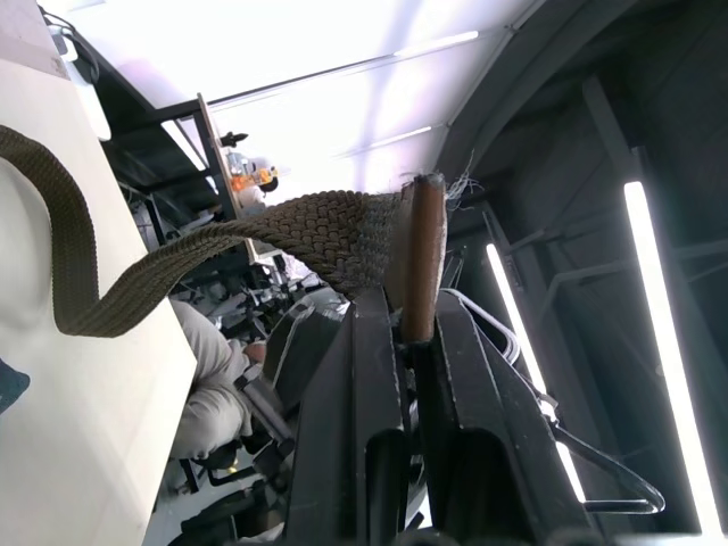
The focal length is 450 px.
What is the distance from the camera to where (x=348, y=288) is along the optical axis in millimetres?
116

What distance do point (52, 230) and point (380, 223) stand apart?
334 mm

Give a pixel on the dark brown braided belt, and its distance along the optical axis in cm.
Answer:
(330,234), 12.7 cm

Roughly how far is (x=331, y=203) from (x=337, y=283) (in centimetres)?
2.8

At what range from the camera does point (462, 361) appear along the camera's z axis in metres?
0.068

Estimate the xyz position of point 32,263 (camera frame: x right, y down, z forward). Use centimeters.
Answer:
(-23.4, -0.6, 31.5)

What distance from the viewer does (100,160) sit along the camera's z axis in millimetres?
525

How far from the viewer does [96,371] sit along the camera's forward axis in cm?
35.3

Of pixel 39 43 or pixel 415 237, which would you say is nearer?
pixel 415 237

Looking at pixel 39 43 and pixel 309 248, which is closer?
pixel 309 248

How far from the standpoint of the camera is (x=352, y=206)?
130mm

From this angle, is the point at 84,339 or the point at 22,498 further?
the point at 84,339

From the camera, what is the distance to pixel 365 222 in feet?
0.406

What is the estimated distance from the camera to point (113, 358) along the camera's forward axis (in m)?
0.388

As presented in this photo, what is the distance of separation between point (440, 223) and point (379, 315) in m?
0.020

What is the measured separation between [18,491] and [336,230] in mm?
247

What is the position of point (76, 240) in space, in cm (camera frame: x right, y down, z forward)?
(-22.0, -2.4, 34.3)

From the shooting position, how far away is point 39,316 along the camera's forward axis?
30.5 centimetres
